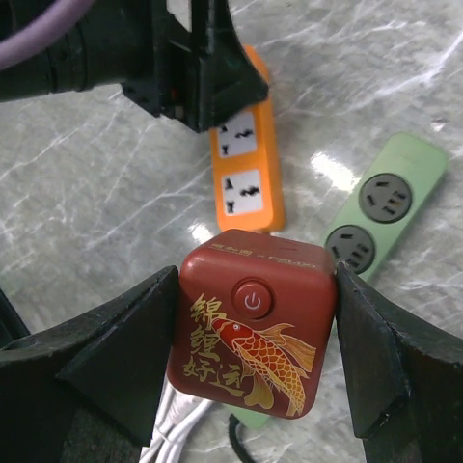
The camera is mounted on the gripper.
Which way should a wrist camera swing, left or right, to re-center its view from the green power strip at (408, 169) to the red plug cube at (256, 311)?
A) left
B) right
A)
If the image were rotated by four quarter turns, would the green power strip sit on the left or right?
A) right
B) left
A)
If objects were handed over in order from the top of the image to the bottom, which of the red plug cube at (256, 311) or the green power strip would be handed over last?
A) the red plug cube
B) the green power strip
A)
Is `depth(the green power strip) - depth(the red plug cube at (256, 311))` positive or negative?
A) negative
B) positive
B)
